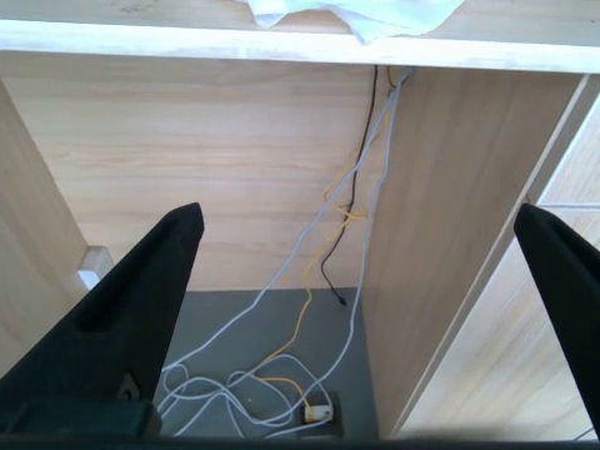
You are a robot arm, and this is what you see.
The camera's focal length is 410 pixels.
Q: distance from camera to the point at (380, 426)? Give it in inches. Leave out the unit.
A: 38.8
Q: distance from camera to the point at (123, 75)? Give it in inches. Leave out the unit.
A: 31.5
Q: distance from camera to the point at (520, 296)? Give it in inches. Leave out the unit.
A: 18.7
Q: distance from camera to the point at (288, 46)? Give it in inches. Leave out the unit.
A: 9.9
